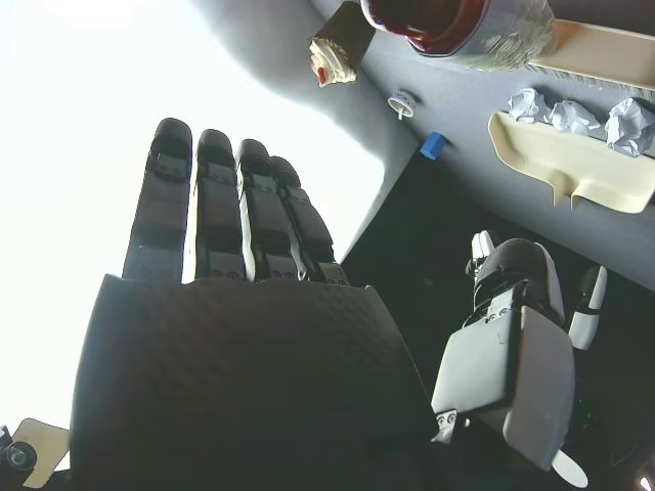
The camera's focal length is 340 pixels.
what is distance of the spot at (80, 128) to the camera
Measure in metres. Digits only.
0.399
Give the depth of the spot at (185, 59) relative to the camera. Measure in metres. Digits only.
0.412
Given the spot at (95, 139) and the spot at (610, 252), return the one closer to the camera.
spot at (95, 139)
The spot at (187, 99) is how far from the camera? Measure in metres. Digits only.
0.440
